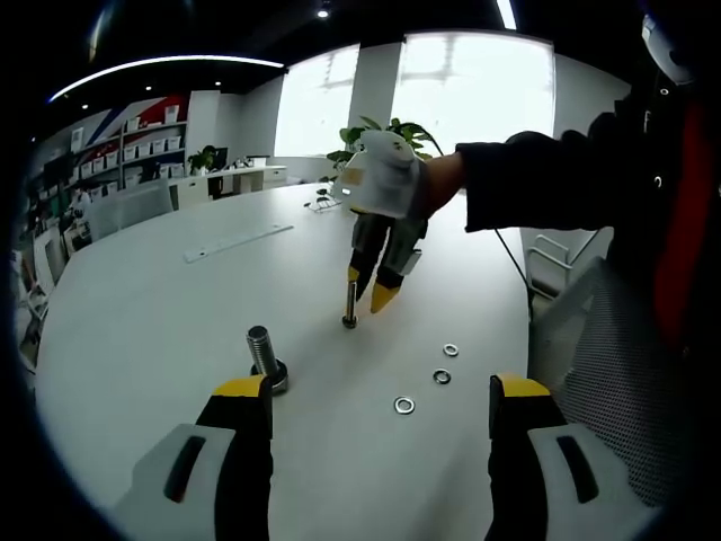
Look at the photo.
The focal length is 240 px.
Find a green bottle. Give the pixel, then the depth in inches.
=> This image doesn't seem to have a green bottle in it.
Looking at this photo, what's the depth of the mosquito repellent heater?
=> I don't see any mosquito repellent heater in this image.
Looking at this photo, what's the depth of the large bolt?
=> About 6.6in.
